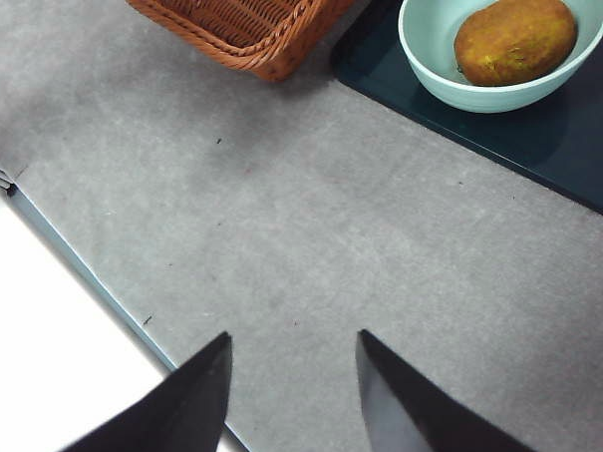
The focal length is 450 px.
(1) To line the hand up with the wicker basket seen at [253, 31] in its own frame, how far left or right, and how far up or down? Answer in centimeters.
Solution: Left 3.5cm, up 9.9cm.
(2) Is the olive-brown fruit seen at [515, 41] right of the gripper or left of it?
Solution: Right.
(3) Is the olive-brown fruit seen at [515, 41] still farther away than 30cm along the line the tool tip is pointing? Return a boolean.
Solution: False
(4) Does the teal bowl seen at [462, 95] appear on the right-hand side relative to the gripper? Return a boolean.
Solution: True
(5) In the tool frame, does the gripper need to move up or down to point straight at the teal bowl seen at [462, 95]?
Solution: Up.
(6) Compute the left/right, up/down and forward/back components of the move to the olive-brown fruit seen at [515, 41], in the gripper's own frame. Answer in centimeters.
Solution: Right 13.8cm, up 8.5cm, forward 19.9cm.
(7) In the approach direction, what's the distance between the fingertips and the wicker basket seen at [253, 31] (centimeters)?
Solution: About 34.1cm.
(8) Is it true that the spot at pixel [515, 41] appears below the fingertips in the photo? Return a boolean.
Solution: False.
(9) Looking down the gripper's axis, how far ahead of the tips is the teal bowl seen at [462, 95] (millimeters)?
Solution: About 183mm.
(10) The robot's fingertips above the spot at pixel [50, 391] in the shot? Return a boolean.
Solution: True.
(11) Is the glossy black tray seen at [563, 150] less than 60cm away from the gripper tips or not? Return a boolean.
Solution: True
